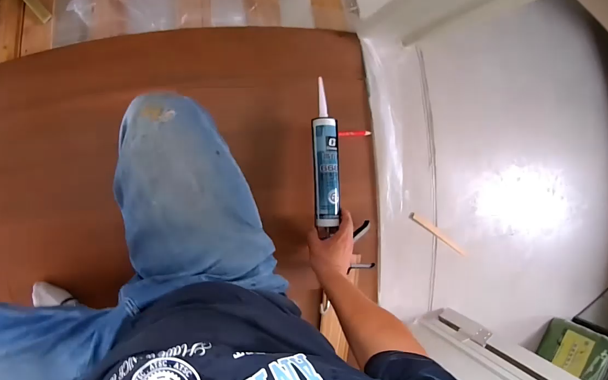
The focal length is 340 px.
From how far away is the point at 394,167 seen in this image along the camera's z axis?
0.834 meters

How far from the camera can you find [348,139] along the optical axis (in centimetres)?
79.1

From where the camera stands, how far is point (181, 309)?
1.196ft

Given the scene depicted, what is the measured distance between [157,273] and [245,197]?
0.186 meters

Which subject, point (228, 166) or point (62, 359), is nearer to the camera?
point (62, 359)

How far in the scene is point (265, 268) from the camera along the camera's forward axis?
523 millimetres

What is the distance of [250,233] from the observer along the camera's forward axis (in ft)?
1.667

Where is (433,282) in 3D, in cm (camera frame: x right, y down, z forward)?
(39.3, 26.0, 93.8)

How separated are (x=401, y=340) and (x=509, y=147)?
92.5cm

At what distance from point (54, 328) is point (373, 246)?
2.365 feet

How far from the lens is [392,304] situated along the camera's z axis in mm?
889

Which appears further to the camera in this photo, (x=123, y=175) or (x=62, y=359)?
(x=123, y=175)

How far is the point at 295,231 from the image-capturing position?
0.759 m

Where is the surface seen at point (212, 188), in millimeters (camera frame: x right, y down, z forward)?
(-131, -4, 478)

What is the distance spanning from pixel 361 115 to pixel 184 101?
45.0cm

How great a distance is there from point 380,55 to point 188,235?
0.664 metres

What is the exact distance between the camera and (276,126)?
2.307 feet

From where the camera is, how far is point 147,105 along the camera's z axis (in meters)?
0.486

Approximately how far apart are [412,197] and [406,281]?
228 millimetres

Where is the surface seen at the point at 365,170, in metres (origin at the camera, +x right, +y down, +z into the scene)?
(0.149, -0.048, 0.816)
